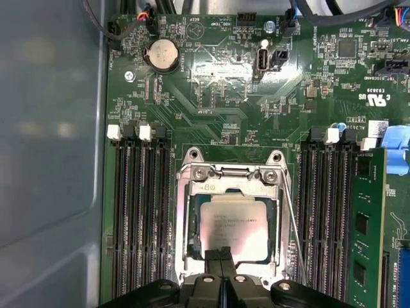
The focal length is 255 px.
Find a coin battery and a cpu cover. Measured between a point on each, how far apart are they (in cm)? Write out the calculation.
Coin battery: pixel (161, 53), depth ≈ 16.9 cm
Cpu cover: pixel (190, 219), depth ≈ 17.1 cm
Gap across the image ≈ 11.2 cm
Depth gap = 17.1 − 16.9 = 0.2 cm
Distance = √(gap across the image² + depth gap²) = √(11.2² + 0.2²) = 11.2 cm
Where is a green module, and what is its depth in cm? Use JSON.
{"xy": [368, 225], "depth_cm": 14.5}
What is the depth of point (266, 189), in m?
0.164
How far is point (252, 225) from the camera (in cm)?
16.2
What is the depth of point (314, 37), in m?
0.169
